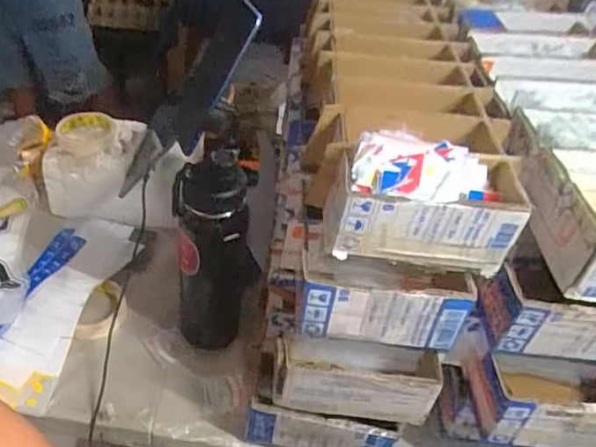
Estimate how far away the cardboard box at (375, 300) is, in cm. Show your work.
Edges: (300, 289), (472, 310)
Actual size ≈ 16.7 cm
Size in pixels = √((472 − 300)² + (310 − 289)²) = 173 px
Focal length ≈ 560 px
Distance from the camera = focal length × actual size / size in pixels = 560 × 16.7 / 173 = 54.1 cm
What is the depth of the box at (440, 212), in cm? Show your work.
Edges: (330, 191), (530, 215)
Actual size ≈ 18.3 cm
Size in pixels = √((530 − 330)² + (215 − 191)²) = 201 px
Distance from the camera = focal length × actual size / size in pixels = 560 × 18.3 / 201 = 51.0 cm
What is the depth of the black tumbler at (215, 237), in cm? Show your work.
Edges: (210, 151), (222, 349)
Actual size ≈ 22.7 cm
Size in pixels = √((222 − 210)² + (349 − 151)²) = 198 px
Distance from the camera = focal length × actual size / size in pixels = 560 × 22.7 / 198 = 64.2 cm
